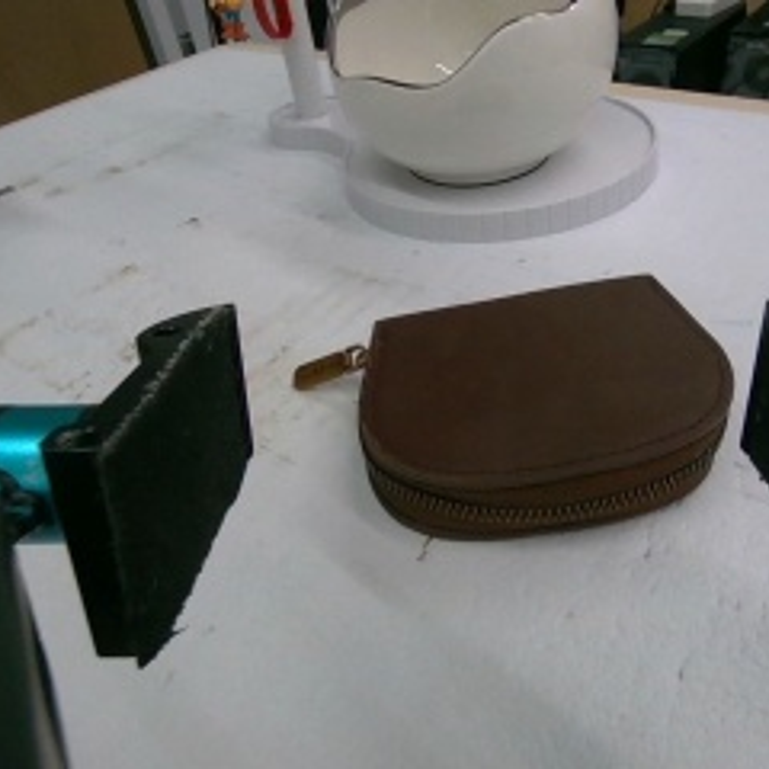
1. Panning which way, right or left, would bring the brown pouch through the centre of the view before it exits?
Right
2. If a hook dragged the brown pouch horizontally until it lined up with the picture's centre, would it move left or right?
Left
